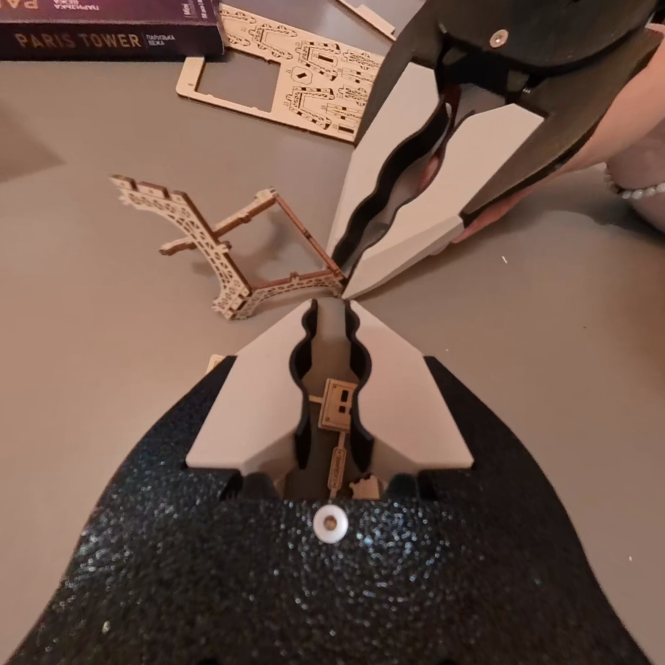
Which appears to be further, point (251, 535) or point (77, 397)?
point (77, 397)

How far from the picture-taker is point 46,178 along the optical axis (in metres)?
0.145

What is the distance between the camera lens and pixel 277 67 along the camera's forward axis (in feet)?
0.643

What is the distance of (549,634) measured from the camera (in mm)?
39

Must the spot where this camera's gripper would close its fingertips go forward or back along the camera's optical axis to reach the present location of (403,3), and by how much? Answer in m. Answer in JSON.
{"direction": "forward", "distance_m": 0.090}

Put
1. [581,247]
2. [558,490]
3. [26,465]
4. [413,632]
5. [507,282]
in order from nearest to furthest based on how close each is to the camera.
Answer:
1. [413,632]
2. [26,465]
3. [558,490]
4. [507,282]
5. [581,247]

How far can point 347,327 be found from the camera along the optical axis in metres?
0.130

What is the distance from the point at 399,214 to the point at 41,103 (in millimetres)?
207

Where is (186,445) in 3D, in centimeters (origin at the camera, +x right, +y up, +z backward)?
(-3.5, -2.7, -6.7)

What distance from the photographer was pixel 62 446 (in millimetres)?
119

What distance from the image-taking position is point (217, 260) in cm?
12.1

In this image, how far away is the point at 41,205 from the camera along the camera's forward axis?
0.141 m

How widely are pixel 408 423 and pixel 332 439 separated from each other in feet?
0.256

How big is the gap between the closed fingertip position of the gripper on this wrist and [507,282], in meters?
0.126

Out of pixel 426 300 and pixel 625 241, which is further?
pixel 625 241

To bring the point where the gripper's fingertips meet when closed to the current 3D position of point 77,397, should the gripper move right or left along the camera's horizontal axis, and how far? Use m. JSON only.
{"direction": "left", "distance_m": 0.114}

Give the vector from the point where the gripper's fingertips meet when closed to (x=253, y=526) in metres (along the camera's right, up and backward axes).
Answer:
(-0.014, -0.049, 0.103)

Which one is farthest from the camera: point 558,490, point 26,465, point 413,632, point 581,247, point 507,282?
point 581,247

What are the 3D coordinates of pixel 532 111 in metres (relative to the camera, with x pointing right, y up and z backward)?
(0.073, 0.081, -0.102)

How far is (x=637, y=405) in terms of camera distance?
185 millimetres

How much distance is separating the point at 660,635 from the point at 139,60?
1.457 feet

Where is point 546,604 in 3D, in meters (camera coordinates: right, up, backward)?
(0.032, -0.040, -0.041)

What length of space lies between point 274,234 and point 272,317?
0.051m

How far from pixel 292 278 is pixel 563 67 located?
0.122 meters

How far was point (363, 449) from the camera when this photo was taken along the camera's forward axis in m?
0.072

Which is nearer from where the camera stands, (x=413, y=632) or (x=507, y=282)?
(x=413, y=632)

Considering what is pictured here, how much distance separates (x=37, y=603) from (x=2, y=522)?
3.3 cm
